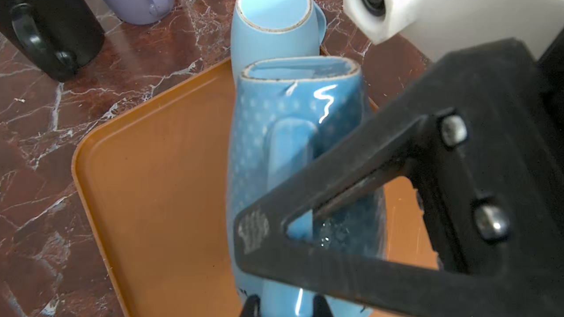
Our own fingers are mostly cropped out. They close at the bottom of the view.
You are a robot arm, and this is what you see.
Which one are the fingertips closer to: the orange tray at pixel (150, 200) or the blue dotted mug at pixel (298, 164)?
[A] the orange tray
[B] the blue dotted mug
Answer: [B]
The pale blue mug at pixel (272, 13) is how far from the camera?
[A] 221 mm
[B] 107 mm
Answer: [A]
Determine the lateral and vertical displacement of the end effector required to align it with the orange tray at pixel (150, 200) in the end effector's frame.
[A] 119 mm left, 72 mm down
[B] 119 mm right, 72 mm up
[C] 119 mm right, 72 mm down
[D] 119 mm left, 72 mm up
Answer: [A]
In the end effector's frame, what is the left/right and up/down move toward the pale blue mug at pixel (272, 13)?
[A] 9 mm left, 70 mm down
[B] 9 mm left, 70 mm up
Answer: [B]
